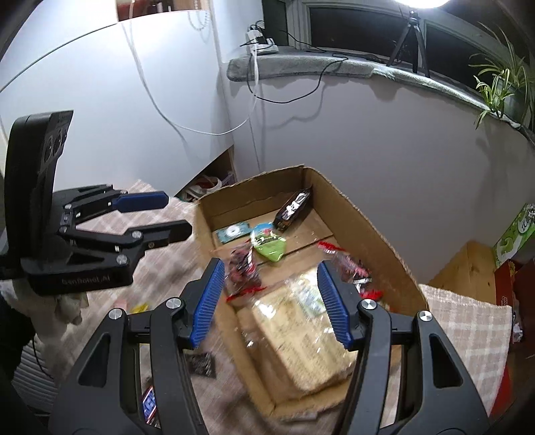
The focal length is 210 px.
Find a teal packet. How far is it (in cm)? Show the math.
Position in the image: (232, 231)
Endpoints: (217, 238), (249, 226)
Span in pixels = √((249 - 217)² + (238 - 226)²) = 34 px
Real span ≈ 4.7 cm
Depth = focal length · real span / span in pixels = 210 · 4.7 / 34 = 29.0 cm
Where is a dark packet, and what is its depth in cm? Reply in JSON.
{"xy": [200, 364], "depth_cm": 16.1}
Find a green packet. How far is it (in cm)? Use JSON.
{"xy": [269, 245], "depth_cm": 24.0}
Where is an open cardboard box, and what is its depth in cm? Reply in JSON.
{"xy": [378, 235], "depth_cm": 19.3}
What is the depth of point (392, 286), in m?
0.18
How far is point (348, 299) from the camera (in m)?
0.08
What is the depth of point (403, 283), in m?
0.16
